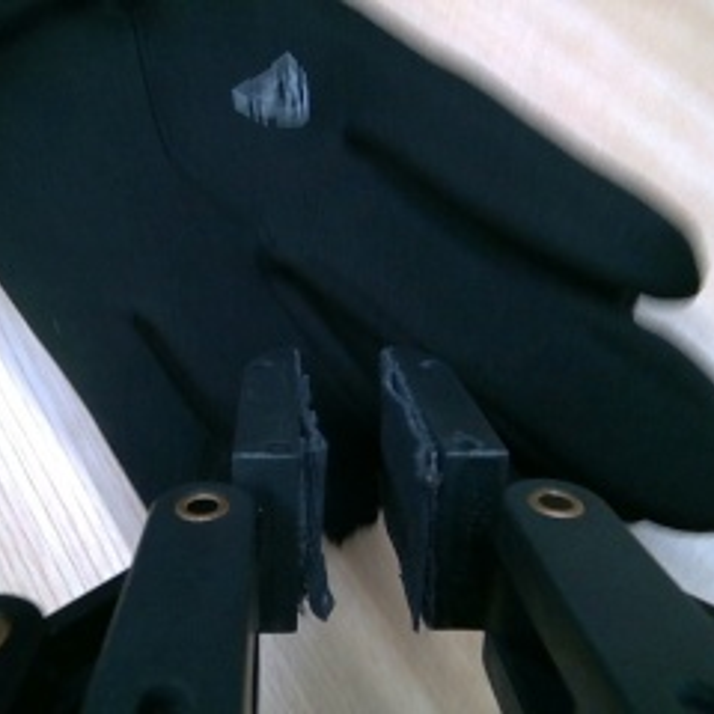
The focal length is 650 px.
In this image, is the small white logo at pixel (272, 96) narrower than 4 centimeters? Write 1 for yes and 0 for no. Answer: 1
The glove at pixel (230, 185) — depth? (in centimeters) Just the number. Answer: 13.7
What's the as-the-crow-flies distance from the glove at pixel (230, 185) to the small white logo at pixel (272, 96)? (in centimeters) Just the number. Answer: 2.7
